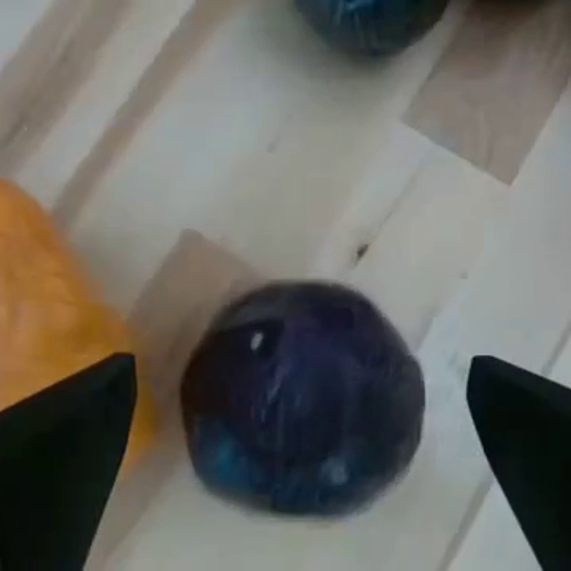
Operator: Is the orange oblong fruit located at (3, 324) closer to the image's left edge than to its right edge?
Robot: yes
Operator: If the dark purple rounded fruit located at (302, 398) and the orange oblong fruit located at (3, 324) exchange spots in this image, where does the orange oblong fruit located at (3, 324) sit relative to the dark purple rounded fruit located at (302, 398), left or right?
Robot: right
